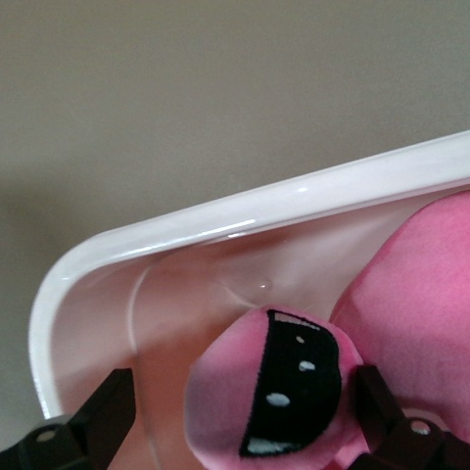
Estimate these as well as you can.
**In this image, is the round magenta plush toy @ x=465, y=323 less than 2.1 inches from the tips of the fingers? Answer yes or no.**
no

